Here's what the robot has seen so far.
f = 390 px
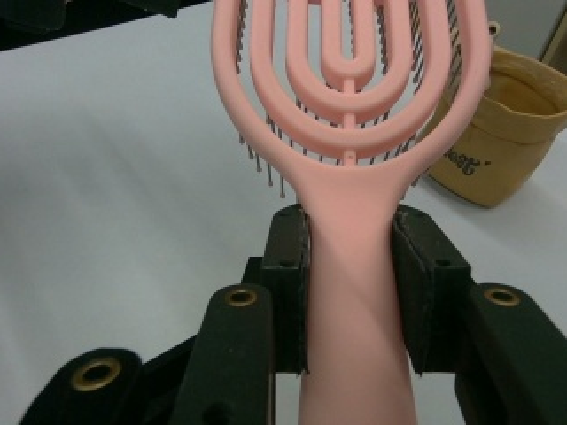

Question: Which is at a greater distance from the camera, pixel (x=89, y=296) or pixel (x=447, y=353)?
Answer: Pixel (x=89, y=296), by depth.

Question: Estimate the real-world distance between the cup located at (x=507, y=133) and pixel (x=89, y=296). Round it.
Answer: They're about 25cm apart.

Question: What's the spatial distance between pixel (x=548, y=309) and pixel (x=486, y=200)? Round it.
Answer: Best guess: 8cm.

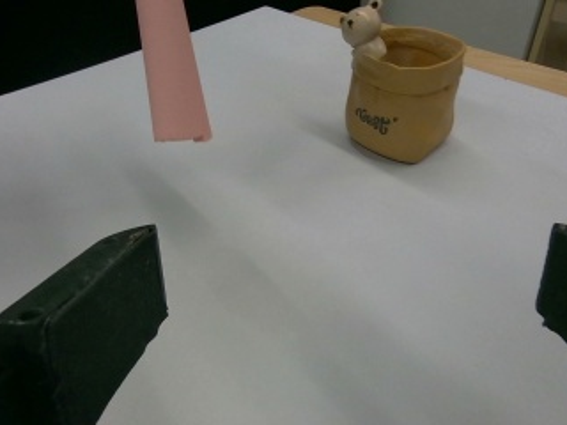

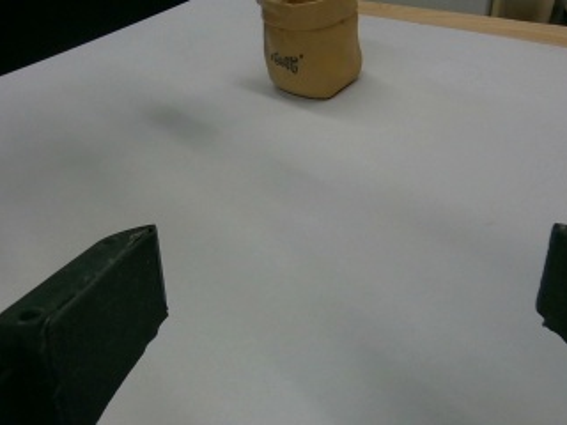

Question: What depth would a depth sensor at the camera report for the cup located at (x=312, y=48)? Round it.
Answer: Close to 29cm.

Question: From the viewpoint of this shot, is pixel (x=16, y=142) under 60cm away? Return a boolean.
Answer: true

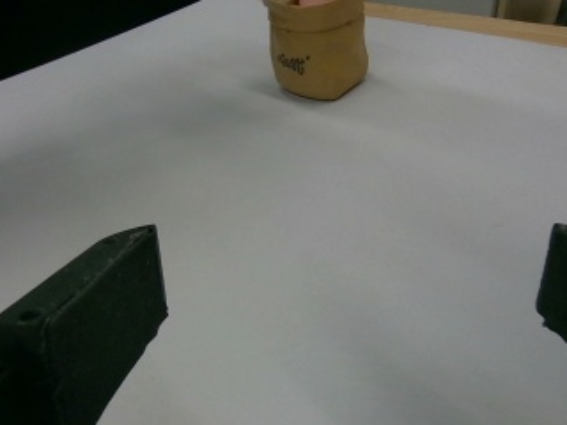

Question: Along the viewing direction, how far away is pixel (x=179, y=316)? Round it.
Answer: Roughly 20cm.

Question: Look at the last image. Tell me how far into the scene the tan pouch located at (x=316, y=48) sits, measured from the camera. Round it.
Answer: The tan pouch located at (x=316, y=48) sits about 29cm away.

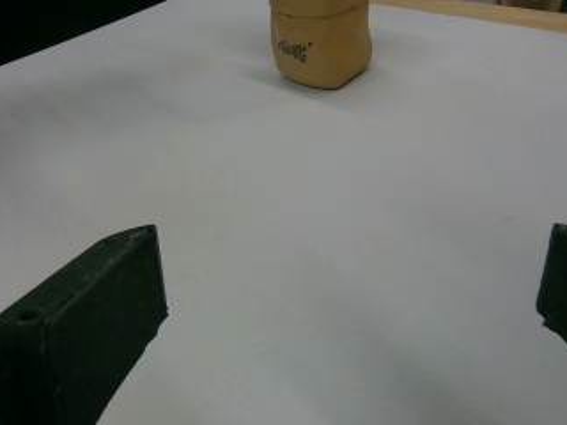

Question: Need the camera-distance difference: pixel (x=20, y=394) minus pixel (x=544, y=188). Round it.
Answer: Approximately -14cm.

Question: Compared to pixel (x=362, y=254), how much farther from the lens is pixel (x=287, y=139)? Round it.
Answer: 9cm, approximately.

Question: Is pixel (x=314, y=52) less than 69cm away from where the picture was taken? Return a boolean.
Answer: true

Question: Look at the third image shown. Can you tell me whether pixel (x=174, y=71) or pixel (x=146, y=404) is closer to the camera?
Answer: I'd say pixel (x=146, y=404).

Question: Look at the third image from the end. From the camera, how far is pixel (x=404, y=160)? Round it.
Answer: It's 25cm away.

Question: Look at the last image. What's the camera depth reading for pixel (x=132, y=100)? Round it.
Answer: 37cm from the camera.

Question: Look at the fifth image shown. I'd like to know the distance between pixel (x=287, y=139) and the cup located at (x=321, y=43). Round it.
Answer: roughly 8cm

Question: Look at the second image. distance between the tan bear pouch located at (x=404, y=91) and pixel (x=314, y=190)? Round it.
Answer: Straight line: 9cm.

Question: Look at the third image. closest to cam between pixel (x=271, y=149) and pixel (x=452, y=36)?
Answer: Pixel (x=271, y=149), by the look of it.

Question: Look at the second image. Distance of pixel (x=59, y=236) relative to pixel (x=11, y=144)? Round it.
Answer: That's roughly 16cm.

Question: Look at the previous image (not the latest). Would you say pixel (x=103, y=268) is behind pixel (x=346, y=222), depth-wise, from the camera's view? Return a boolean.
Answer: false

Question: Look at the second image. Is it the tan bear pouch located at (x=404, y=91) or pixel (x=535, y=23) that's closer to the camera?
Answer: Should be the tan bear pouch located at (x=404, y=91).

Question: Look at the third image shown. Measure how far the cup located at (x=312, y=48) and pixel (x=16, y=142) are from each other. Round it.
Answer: Approximately 29cm.

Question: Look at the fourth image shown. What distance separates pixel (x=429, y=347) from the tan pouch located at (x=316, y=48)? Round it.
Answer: Estimated: 23cm.

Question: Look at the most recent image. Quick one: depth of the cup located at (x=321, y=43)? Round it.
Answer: Looks like 29cm.

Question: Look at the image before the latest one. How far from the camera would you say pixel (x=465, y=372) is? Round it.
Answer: The depth is 15cm.

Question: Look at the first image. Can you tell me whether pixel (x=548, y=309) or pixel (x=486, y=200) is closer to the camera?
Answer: Pixel (x=548, y=309), I think.

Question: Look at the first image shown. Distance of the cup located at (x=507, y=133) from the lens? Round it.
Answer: The camera is 21cm from the cup located at (x=507, y=133).

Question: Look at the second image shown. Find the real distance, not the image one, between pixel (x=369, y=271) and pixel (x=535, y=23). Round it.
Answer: The distance is about 140cm.

